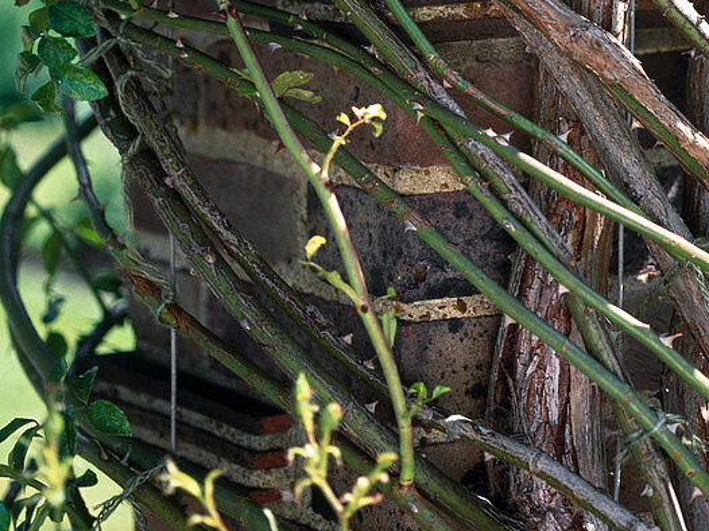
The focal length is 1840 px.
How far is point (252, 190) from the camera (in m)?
1.189
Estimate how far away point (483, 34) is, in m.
1.090
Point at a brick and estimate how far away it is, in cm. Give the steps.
Location: (411, 251)
Edges: (310, 227), (508, 255)
Apparent span = √((508 - 310)² + (255 - 227)²) = 200 px
Physical span ≈ 11.9 cm
Distance from the camera = focal length · physical span / apparent span = 1840 · 11.9 / 200 = 109.5 cm
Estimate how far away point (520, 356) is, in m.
1.075
